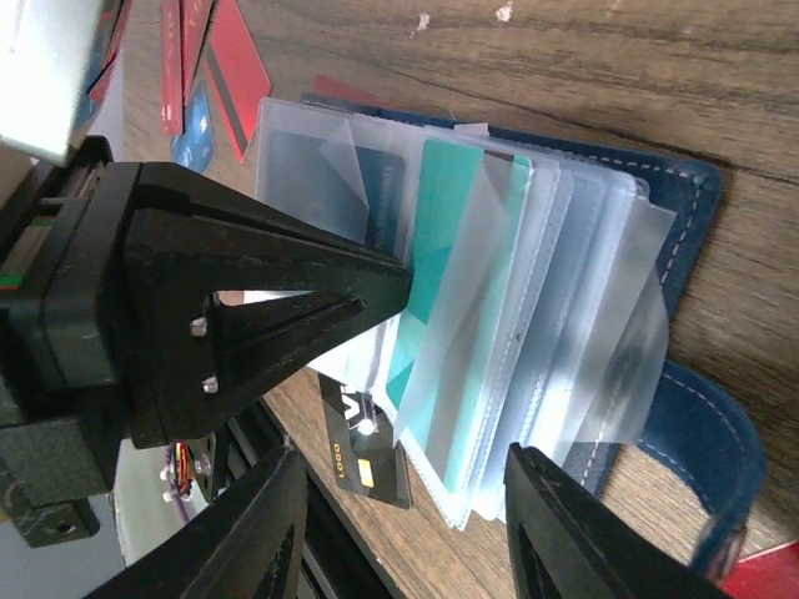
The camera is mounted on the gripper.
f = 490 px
Prompt: Measuring in pixels up from the bottom edge of the photo, is the black card at (x=370, y=468) at a lesser height than the red VIP credit card at (x=197, y=24)?
Response: yes

Prompt: If the robot shifts sideways to the camera's right, does it go away from or toward the red VIP credit card at (x=197, y=24)?
Response: away from

Prompt: If a flashlight at the red VIP credit card at (x=197, y=24) were aimed straight at the black card at (x=370, y=468), which way across the photo would its beam point, right or left?
Response: right

